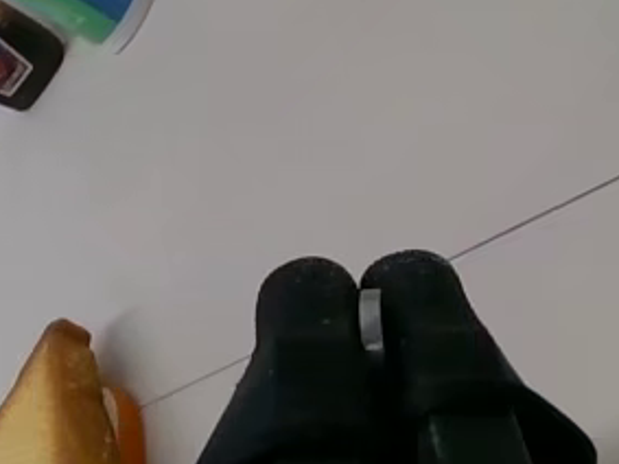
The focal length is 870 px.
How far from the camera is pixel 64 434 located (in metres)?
0.341

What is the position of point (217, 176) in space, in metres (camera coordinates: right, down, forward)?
(-0.043, -0.026, 0.402)

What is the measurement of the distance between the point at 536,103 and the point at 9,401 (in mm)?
274

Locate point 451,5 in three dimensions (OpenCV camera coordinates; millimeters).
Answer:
(52, -84, 321)

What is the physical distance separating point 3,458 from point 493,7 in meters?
0.280

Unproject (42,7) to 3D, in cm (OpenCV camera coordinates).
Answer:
(-17.1, -14.4, 54.1)

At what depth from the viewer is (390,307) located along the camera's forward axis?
0.086 m

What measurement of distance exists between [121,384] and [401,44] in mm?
195

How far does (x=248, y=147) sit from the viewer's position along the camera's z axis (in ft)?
1.284

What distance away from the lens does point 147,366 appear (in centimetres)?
37.9

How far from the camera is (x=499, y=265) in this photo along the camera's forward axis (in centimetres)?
25.4

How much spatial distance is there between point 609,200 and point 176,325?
0.204m

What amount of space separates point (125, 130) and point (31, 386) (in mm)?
183

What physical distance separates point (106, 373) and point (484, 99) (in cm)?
22.5

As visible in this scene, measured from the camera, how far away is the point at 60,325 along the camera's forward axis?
398mm

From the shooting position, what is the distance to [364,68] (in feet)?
1.137

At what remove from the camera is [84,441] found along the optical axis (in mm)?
335

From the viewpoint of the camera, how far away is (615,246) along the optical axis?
22.7 centimetres
